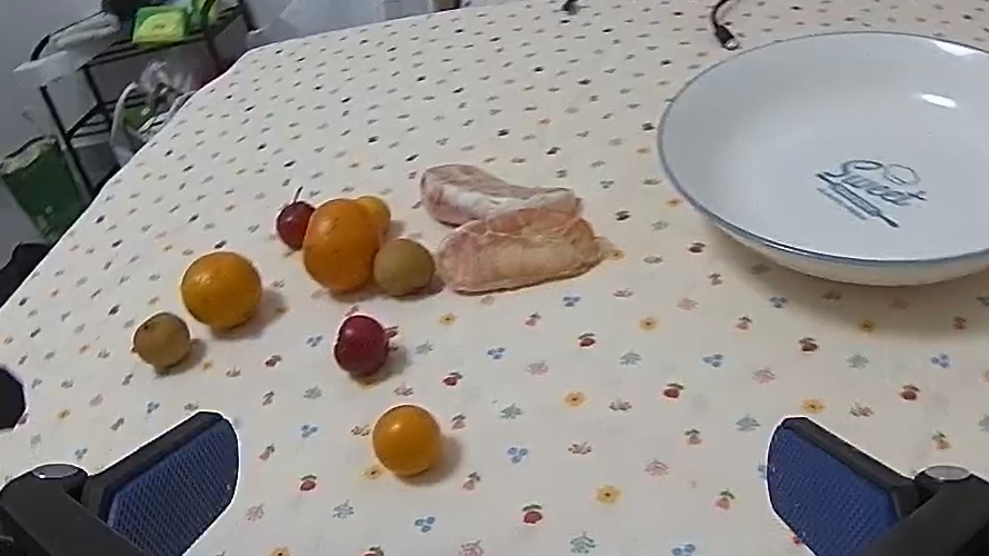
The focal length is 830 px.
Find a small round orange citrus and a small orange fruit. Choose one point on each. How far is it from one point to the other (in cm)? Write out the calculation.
Small round orange citrus: at (341, 244), depth ≈ 37.8 cm
Small orange fruit: at (218, 288), depth ≈ 37.5 cm
Offset across the image ≈ 6.3 cm
Depth offset = 37.8 − 37.5 = 0.3 cm
Total distance = √(offset across the image² + depth offset²) = √(6.3² + 0.3²) = 6.3 cm
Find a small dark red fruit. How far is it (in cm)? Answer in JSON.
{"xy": [360, 349], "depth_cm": 33.5}
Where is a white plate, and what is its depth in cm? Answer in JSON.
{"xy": [878, 158], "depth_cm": 38.1}
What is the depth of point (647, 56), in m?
0.546
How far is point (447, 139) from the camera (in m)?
0.504
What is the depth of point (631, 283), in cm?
35.5
